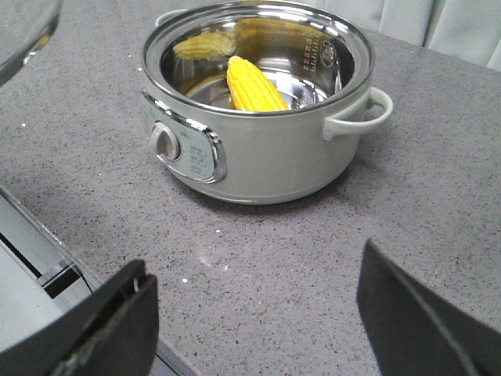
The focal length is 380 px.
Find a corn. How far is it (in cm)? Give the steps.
Location: (254, 93)
Opposite edges: (235, 104), (265, 77)
Span in pixels = sqrt((265 - 235)^2 + (104 - 77)^2) = 40 px
True span ≈ 4.7 cm
Depth = focal length * true span / span in pixels = 380 * 4.7 / 40 = 44.6 cm
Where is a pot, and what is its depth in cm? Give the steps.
Location: (243, 157)
Opposite edges: (142, 102), (391, 102)
Span in pixels = 391 - 142 = 249 px
True span ≈ 23.7 cm
Depth = focal length * true span / span in pixels = 380 * 23.7 / 249 = 36.2 cm
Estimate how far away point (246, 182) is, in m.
0.37
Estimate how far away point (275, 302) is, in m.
0.35
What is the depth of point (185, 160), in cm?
36.9
